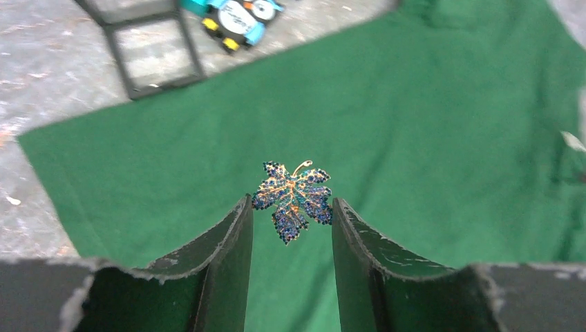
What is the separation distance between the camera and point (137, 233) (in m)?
0.27

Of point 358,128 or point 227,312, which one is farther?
point 358,128

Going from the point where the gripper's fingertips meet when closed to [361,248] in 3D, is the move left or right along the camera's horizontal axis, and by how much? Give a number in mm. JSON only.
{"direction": "right", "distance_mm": 20}

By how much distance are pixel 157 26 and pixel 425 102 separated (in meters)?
0.29

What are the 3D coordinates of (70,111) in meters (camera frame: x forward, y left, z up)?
(0.258, 0.198, 0.048)

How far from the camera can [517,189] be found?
0.39 meters

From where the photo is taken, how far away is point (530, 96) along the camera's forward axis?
15.31 inches

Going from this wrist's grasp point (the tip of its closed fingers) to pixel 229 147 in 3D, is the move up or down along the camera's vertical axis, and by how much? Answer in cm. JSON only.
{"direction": "up", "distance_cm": 3.7}

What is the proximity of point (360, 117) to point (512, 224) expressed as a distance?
253 mm

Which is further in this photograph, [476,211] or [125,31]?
[476,211]

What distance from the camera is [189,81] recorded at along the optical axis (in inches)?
10.94

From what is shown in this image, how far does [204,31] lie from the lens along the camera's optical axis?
0.935 feet

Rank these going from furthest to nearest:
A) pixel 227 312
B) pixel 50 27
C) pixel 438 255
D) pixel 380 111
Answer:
pixel 438 255 > pixel 380 111 > pixel 50 27 > pixel 227 312

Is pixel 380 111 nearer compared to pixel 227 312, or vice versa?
pixel 227 312

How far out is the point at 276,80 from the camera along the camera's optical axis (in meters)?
0.30

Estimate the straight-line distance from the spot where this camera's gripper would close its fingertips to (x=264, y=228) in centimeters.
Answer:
16.1

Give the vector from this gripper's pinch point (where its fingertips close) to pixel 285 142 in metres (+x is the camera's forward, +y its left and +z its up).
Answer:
(0.156, 0.010, 0.044)

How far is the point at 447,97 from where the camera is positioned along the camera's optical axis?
356 millimetres

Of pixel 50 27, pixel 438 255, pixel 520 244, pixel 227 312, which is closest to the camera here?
pixel 227 312

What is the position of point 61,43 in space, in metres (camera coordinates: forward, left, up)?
(0.256, 0.205, 0.107)

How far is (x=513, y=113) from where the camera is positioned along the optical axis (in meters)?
0.38

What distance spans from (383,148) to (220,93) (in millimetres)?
185

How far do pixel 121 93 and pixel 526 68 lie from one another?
0.48 metres

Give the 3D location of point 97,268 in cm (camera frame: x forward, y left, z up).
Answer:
(3.3, 2.2, -1.1)

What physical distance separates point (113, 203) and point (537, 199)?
498 millimetres

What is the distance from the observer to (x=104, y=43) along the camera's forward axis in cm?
26.4

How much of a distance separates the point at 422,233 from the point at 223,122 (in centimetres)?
25.8
